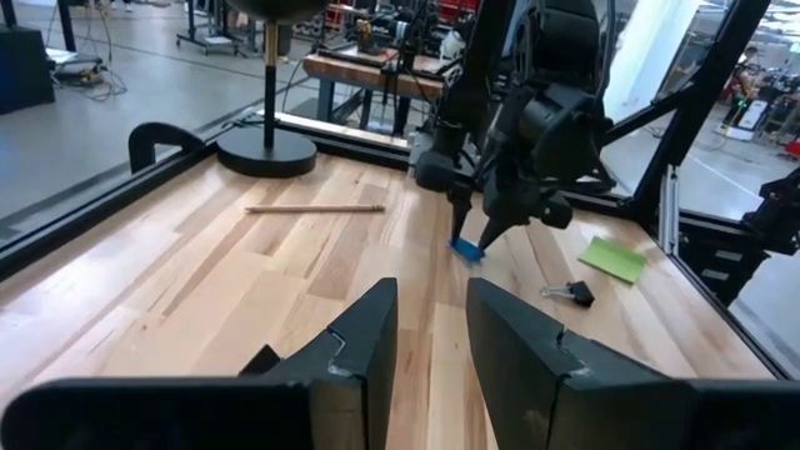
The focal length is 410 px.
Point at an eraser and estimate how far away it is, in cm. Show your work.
Location: (466, 250)
Edge pixels: (456, 242), (480, 259)
Span in the image = √((480 - 456)² + (259 - 242)²) = 29 px
Physical span ≈ 3.9 cm
Depth = focal length × physical span / span in the image = 410 × 3.9 / 29 = 55.1 cm
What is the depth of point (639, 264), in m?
0.579
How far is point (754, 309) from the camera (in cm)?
219.4
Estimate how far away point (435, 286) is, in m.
0.444
